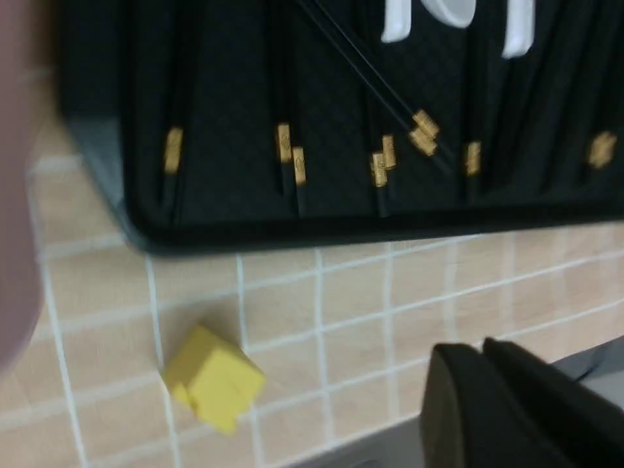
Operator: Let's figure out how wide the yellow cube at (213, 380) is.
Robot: 1.9 in.
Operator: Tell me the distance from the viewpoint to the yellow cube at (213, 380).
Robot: 11.6 in.
